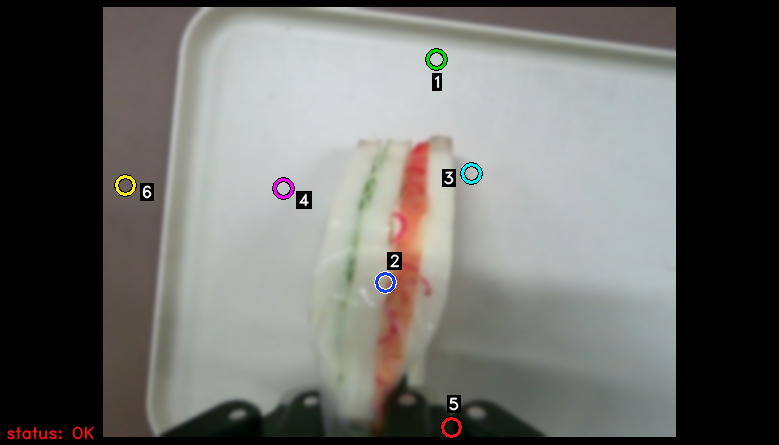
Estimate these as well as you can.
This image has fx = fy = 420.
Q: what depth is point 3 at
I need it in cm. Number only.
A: 22.5
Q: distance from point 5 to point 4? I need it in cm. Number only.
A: 16.5
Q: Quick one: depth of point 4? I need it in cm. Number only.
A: 23.6
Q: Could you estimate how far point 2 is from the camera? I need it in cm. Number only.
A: 12.3
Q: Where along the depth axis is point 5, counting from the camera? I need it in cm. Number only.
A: 10.9
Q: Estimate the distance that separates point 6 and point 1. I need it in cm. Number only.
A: 19.3
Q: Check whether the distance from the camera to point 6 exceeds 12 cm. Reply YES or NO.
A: YES
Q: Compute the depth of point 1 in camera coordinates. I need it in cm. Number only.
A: 22.4
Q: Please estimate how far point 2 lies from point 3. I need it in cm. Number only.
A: 12.0
